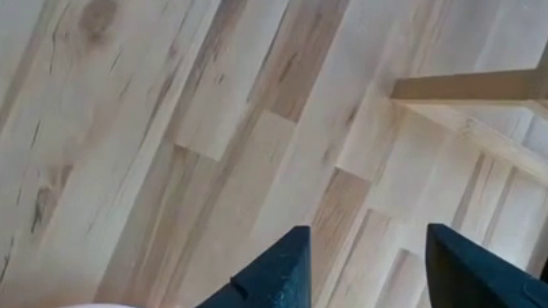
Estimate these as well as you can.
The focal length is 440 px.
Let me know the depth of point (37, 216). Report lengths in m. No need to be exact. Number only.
0.31
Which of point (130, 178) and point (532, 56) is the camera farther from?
point (532, 56)
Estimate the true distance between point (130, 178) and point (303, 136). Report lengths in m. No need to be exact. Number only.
0.13
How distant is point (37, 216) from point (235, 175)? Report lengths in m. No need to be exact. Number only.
0.13
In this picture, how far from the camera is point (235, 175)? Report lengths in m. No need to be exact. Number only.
0.34
